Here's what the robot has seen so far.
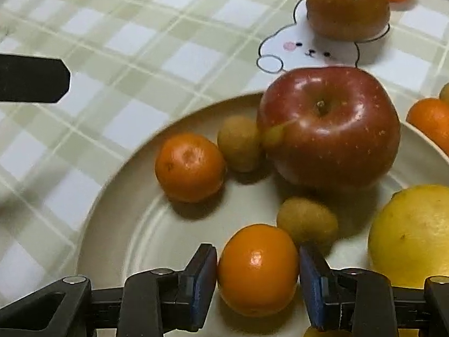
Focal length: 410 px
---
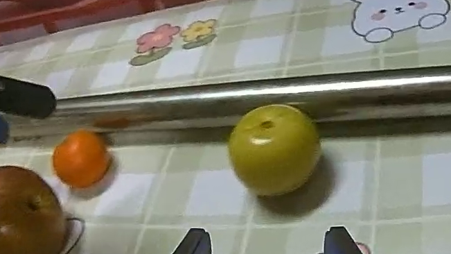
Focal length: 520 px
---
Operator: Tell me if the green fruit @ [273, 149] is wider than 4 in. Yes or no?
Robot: No
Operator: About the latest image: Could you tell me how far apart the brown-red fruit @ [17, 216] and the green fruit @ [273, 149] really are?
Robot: 5.9 in
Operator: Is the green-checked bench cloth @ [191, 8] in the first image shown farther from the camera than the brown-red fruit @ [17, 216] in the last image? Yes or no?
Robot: Yes
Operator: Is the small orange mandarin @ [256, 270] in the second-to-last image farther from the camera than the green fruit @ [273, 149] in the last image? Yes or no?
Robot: No
